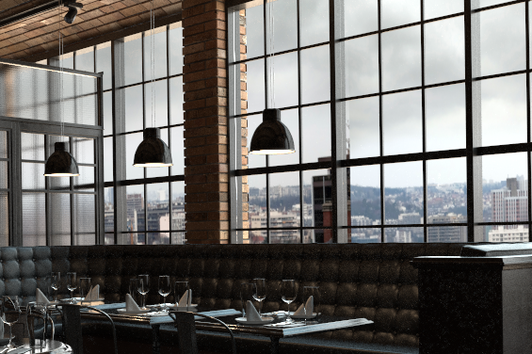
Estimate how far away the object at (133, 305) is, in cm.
574.3
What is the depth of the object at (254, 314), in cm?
495.6
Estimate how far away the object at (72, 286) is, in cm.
658.1
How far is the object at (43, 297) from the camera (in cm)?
651.4
